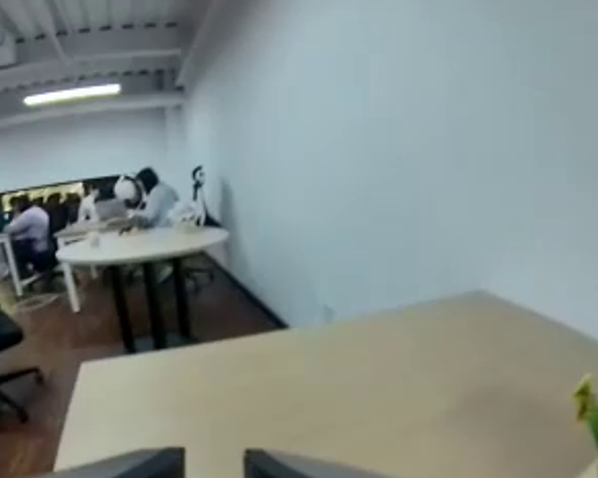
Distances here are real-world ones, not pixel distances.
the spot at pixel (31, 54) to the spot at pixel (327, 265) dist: 4.13 m
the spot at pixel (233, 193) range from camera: 2.70 m
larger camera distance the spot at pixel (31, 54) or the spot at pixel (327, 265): The spot at pixel (31, 54)
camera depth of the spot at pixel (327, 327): 0.56 m
